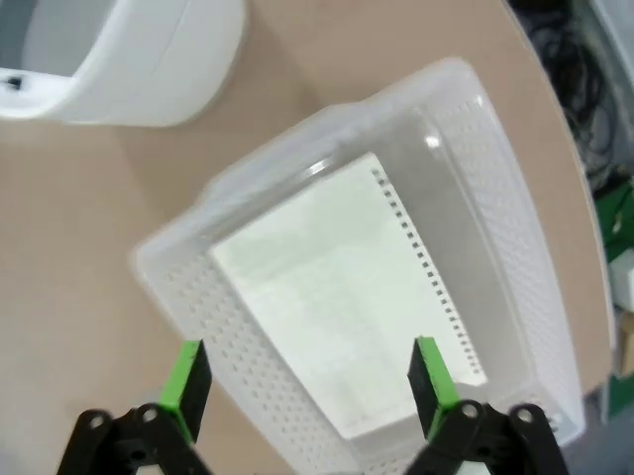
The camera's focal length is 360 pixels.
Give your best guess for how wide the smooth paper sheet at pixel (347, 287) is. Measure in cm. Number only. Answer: 13.8
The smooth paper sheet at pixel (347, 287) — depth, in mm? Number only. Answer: 262
